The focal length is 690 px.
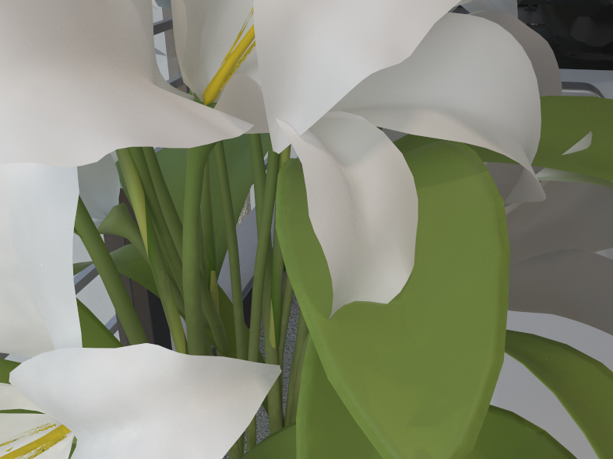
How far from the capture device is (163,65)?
6.85 feet

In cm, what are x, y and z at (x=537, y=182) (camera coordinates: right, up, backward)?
(7, 1, -21)

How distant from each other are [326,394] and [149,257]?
12cm

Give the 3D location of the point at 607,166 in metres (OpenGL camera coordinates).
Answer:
(0.10, 0.02, -0.24)

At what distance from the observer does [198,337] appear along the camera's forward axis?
0.99ft

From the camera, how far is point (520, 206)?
0.33 meters

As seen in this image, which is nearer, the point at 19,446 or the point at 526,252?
the point at 19,446

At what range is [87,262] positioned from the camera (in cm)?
44

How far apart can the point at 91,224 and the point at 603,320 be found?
0.23m

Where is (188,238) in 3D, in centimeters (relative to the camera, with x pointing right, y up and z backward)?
(-4, 0, -26)

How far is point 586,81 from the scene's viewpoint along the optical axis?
2.10 metres

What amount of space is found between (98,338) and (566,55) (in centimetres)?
342

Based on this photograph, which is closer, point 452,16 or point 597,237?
point 452,16

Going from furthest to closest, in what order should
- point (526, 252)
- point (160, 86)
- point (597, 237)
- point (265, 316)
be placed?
point (265, 316), point (526, 252), point (597, 237), point (160, 86)

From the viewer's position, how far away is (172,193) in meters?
0.46

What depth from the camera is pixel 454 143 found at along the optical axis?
21 cm

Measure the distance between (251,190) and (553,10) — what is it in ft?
6.09

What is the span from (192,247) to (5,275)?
0.24 feet

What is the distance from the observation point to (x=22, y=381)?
0.19m

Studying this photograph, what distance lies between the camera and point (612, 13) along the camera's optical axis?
10.5 ft

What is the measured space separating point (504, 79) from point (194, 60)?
0.09 meters

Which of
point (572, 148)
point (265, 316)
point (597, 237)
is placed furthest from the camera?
point (265, 316)

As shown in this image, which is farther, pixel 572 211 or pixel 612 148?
pixel 572 211
